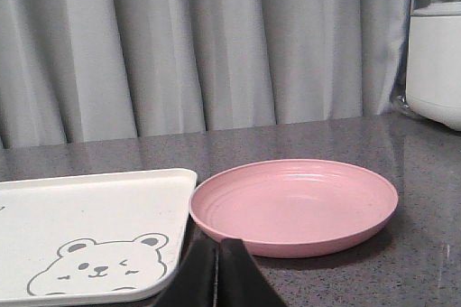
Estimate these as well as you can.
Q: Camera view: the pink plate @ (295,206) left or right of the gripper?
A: right
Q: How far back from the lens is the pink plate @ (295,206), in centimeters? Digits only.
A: 46
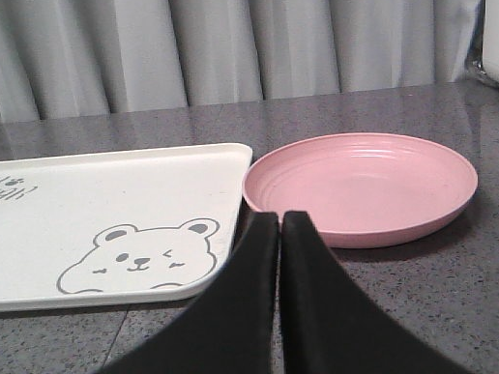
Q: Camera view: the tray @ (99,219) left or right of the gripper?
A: left
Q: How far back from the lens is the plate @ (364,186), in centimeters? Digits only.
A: 44
